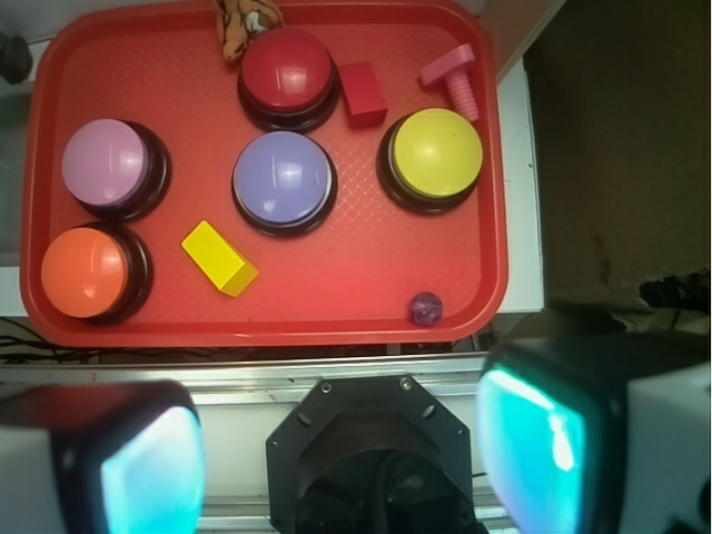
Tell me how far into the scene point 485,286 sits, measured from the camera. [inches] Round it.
12 in.
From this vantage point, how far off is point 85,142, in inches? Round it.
11 in.
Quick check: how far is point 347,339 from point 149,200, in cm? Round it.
20 cm.
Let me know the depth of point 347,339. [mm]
295 mm.
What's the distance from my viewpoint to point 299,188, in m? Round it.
0.28 m.
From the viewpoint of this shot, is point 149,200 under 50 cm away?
Yes.
